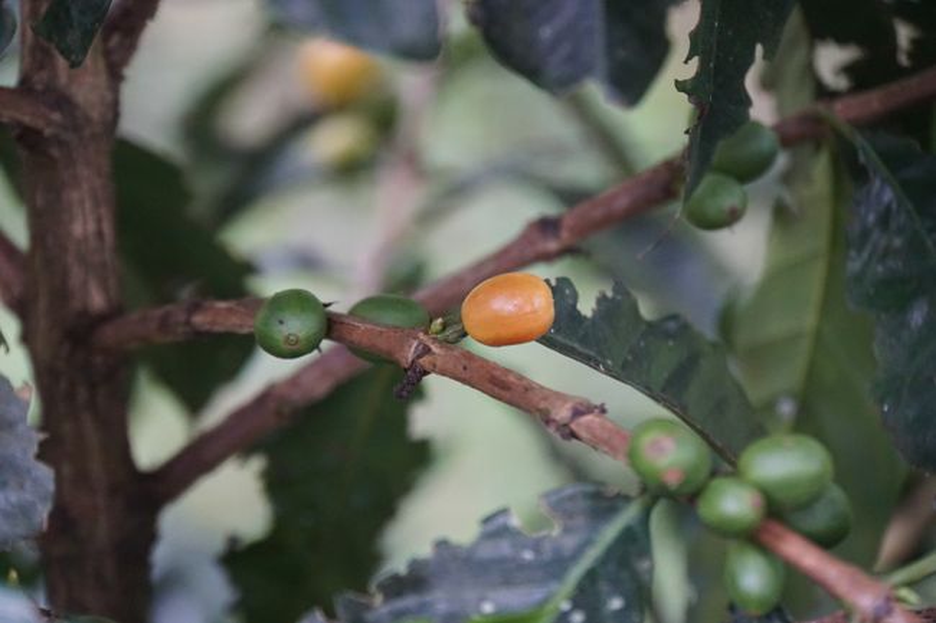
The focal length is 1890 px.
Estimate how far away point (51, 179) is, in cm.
38.5
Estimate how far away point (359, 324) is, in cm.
33.5
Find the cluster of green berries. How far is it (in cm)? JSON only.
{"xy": [746, 497], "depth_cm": 31.0}
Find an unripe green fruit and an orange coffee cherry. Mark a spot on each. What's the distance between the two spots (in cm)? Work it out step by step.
Unripe green fruit: pixel (786, 469), depth ≈ 31.2 cm
Orange coffee cherry: pixel (509, 310), depth ≈ 32.1 cm
Gap across the image ≈ 5.3 cm
Depth gap = 32.1 − 31.2 = 0.9 cm
Straight-line distance = √(gap across the image² + depth gap²) = √(5.3² + 0.9²) = 5.4 cm
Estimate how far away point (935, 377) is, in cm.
36.9
